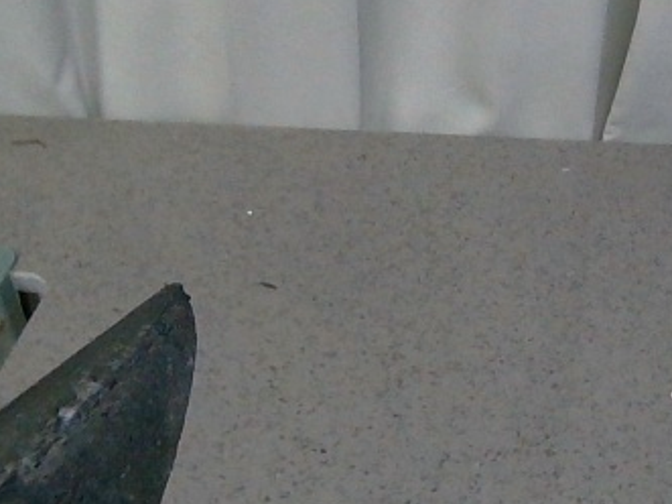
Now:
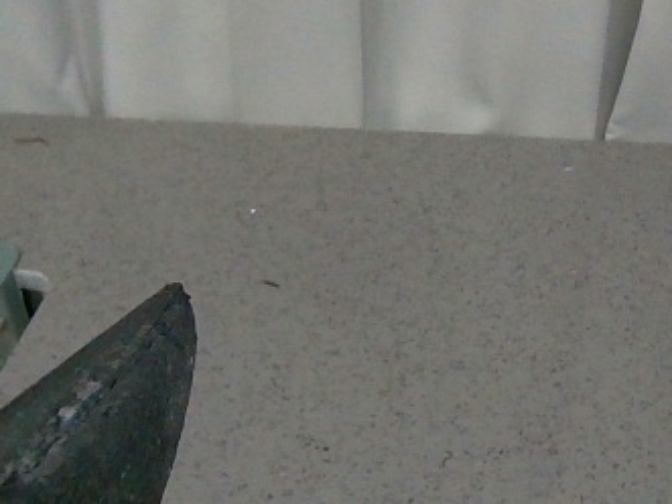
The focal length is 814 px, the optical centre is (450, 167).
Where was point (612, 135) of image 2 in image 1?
[609, 135]
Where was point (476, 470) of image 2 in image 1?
[473, 472]
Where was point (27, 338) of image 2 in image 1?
[24, 340]
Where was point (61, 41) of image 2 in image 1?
[59, 43]
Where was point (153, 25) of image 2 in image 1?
[150, 27]
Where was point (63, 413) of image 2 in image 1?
on the gripper
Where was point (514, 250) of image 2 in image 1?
[512, 252]
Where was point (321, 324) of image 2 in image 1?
[319, 325]
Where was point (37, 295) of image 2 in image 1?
[34, 297]
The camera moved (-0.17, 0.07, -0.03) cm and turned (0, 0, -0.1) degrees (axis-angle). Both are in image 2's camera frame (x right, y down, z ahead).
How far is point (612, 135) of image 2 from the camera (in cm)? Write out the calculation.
Match in image 1: (609, 135)
Lens distortion: small
Without the rotation = (609, 135) rotated by (0, 0, 0.1) degrees = (609, 135)
Shift in x = 609 − 612 = -3 px, too small to triangulate
Depth by eye ≈ 66.3 cm
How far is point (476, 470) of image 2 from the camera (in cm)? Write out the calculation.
Match in image 1: (473, 472)
Lens distortion: small
Without the rotation = (473, 472) rotated by (0, 0, 0.1) degrees = (472, 472)
Shift in x = 472 − 476 = -4 px, too small to triangulate
Depth by eye ≈ 40.1 cm
